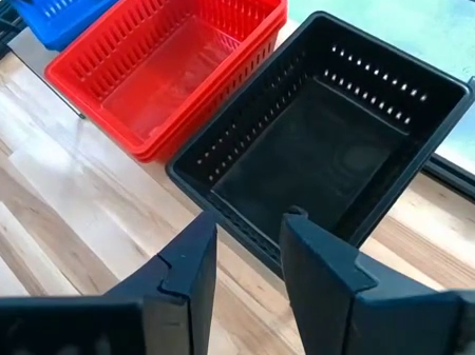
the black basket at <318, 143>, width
0.155 meters
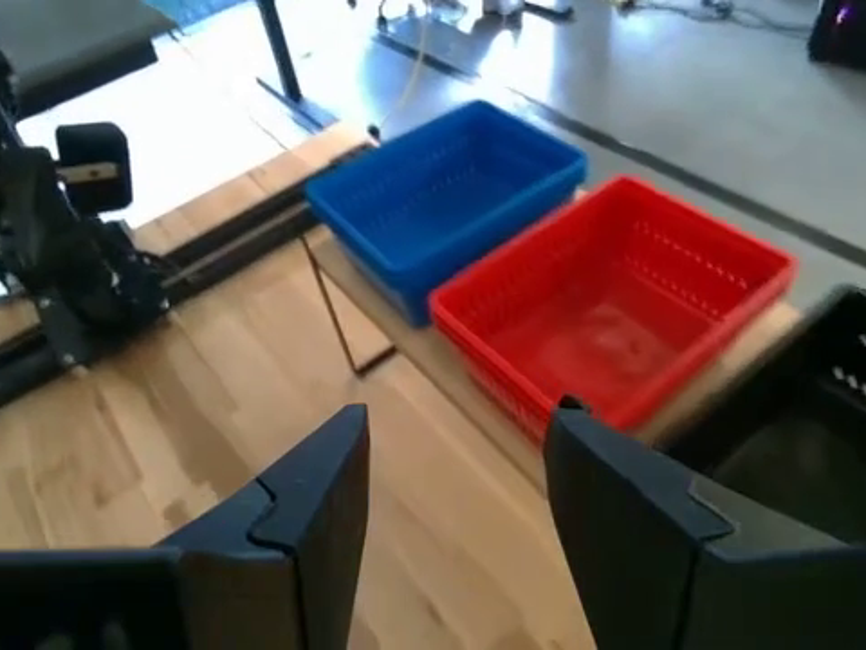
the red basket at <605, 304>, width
0.154 meters
